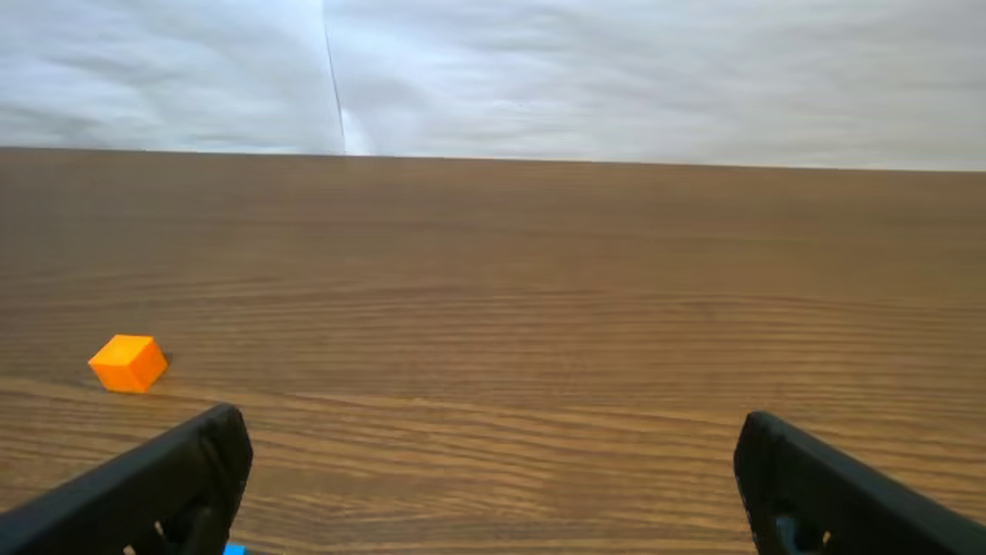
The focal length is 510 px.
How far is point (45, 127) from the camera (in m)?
0.652
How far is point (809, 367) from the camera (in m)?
0.338
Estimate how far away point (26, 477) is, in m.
0.277
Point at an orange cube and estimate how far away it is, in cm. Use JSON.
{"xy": [128, 361], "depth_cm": 31.7}
